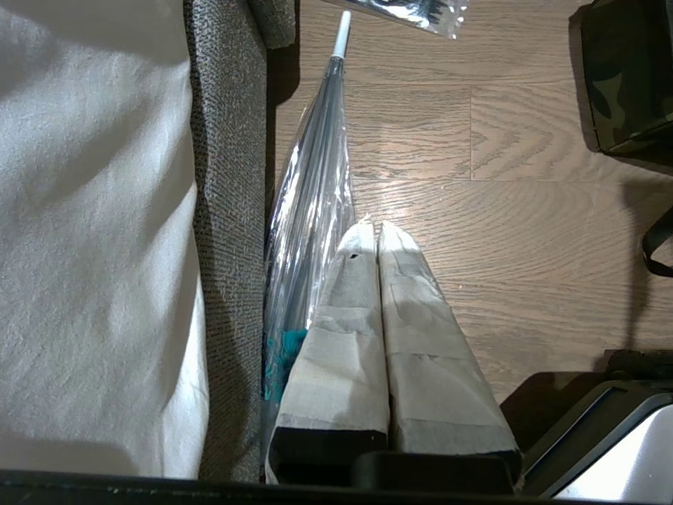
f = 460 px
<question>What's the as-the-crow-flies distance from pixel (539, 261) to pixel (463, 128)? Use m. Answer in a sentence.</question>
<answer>Measured in 3D, the distance from pixel (539, 261) to pixel (463, 128) is 0.199 meters.</answer>
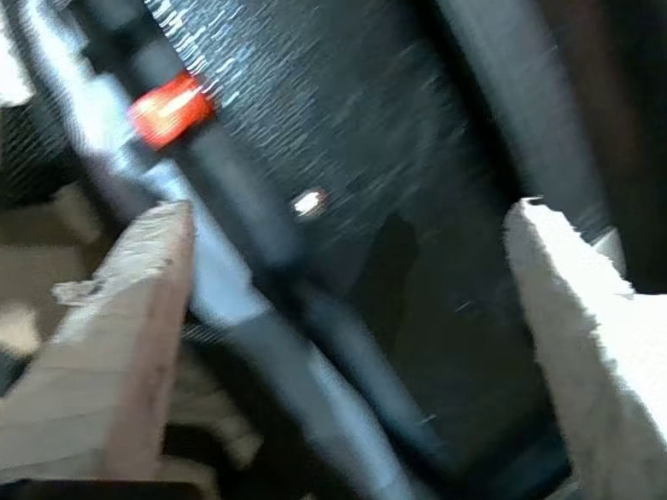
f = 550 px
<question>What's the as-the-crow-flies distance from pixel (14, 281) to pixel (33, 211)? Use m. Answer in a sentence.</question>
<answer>Measured in 3D, the distance from pixel (14, 281) to pixel (33, 211) is 0.035 meters.</answer>
